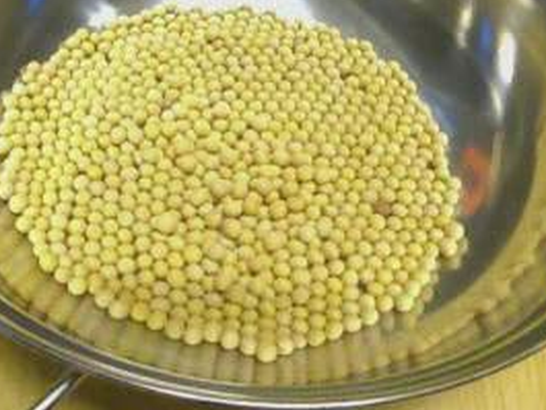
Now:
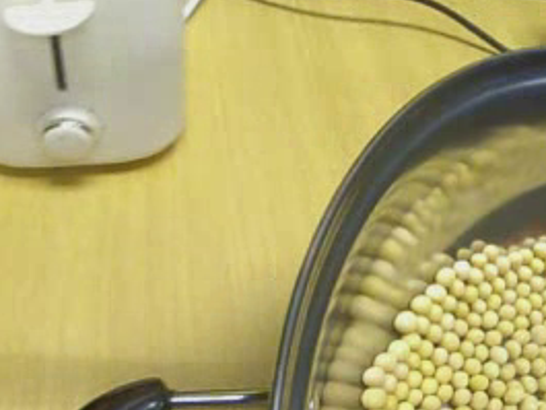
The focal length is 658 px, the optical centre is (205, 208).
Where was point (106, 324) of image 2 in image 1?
out of view
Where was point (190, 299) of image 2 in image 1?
out of view
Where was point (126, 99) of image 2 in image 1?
out of view
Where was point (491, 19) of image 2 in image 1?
out of view
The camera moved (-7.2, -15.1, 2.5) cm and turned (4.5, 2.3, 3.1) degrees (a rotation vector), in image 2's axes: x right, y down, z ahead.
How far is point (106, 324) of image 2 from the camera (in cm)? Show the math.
Match in image 1: out of view, so can't triangulate
Estimated depth ≈ 28.5 cm
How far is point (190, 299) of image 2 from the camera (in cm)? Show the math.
Match in image 1: out of view, so can't triangulate
Estimated depth ≈ 29.8 cm
